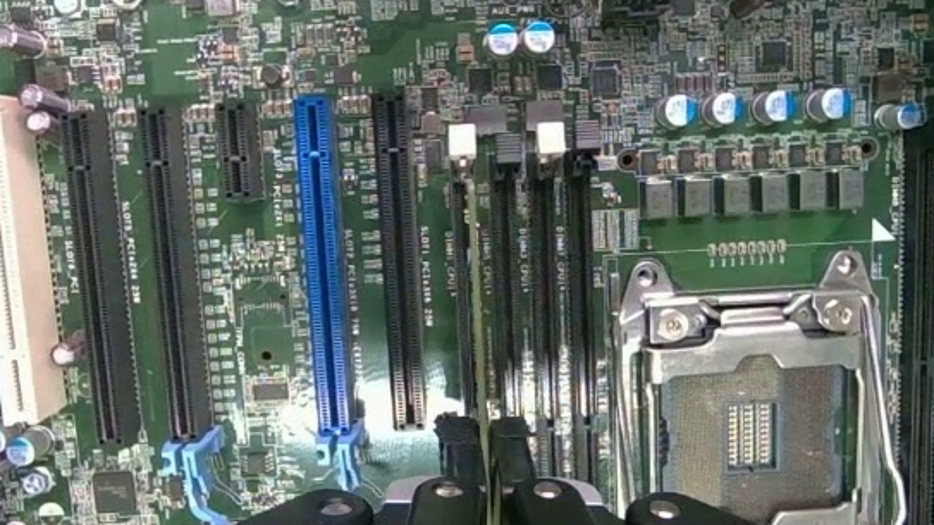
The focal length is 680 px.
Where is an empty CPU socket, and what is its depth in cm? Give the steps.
Pixel: (759, 415)
Edges: (651, 404), (885, 396)
Apparent size = sqrt((885 - 651)**2 + (404 - 396)**2) = 234 px
Actual size ~ 6.5 cm
Distance = focal length * actual size / apparent size = 680 * 6.5 / 234 = 18.9 cm
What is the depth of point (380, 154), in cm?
17.7
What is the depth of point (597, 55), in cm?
18.3
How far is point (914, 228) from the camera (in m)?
0.185
